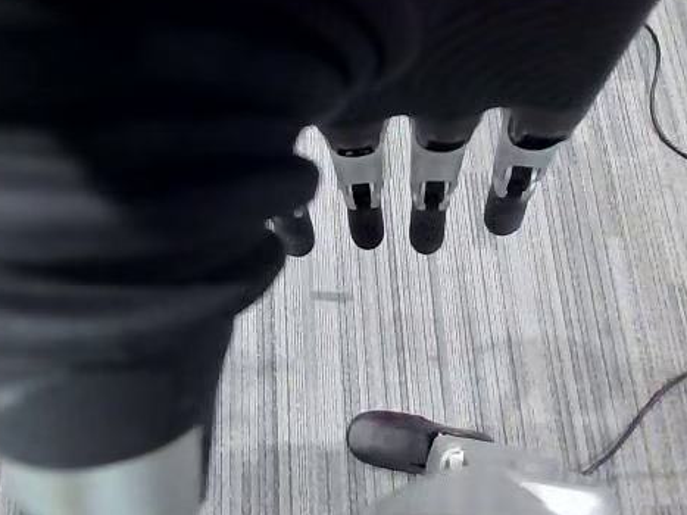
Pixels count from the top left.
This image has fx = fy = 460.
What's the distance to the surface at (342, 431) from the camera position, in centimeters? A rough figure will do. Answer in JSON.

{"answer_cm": 58}

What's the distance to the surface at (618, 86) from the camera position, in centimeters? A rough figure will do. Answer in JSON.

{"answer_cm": 71}

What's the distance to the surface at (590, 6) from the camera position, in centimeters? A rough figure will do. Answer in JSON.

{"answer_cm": 8}

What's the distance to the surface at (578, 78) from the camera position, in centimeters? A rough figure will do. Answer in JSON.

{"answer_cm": 10}

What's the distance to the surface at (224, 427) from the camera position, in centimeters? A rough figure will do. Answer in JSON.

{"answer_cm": 59}

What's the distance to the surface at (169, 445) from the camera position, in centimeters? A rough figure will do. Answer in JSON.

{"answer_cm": 7}

